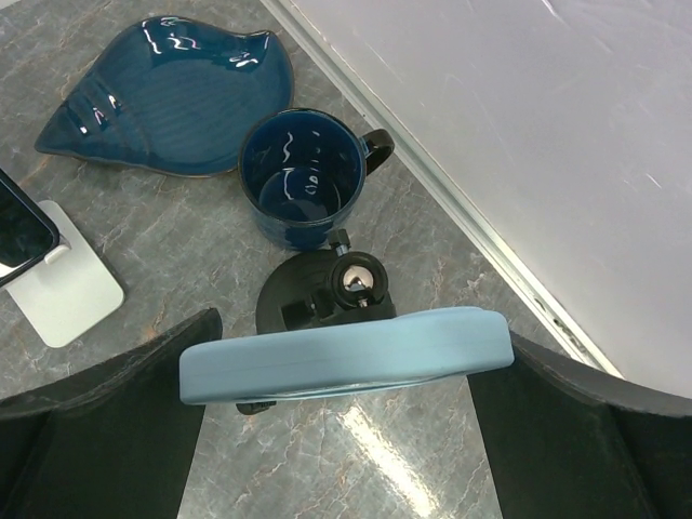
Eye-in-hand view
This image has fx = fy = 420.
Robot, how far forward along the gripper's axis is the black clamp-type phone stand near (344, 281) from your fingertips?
Estimated 1.5in.
